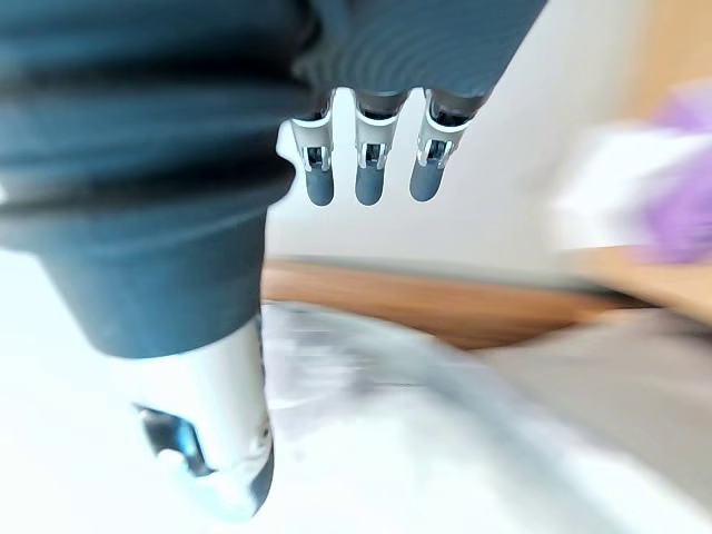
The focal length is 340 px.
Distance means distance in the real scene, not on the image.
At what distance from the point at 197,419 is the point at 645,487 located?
19.8 cm

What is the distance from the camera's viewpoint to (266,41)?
4.7 cm

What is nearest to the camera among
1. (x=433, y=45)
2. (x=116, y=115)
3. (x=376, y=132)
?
(x=116, y=115)

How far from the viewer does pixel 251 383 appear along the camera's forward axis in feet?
0.25

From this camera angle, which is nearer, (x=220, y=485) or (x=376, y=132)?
(x=220, y=485)

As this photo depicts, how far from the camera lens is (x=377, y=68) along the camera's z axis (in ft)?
0.21

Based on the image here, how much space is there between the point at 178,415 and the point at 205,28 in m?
0.07

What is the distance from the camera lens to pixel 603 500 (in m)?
0.15

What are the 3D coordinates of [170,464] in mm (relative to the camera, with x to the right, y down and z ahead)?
(-40, 42, 76)

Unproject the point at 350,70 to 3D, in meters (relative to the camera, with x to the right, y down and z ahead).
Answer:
(0.001, -0.040, 0.064)

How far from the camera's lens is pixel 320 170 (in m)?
0.15

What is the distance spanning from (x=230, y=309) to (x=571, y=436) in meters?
0.19

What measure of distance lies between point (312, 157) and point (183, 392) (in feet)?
0.37

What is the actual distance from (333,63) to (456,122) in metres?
0.08

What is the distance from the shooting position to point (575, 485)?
0.15 meters

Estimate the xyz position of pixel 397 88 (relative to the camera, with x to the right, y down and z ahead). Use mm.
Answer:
(11, -41, 72)

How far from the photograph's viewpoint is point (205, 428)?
0.236ft

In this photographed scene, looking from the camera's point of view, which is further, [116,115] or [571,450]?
[571,450]

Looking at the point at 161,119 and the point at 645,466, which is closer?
the point at 161,119

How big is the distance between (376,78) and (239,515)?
4.42 inches

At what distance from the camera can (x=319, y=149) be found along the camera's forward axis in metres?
0.14

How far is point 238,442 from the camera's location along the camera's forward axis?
76 mm

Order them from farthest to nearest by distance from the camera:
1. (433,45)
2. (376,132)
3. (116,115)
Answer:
(376,132) > (433,45) > (116,115)
